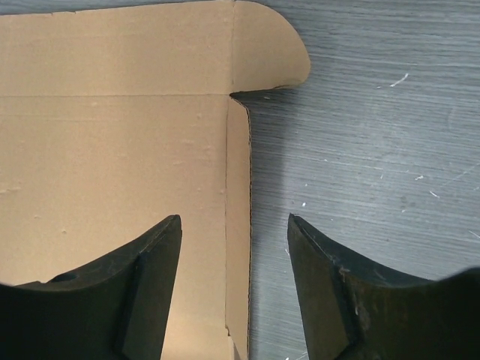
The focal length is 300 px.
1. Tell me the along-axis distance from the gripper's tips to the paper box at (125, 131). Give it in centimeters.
Around 11.0 cm forward.
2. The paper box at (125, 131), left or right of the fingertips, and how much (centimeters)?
9.1 cm left, roughly.
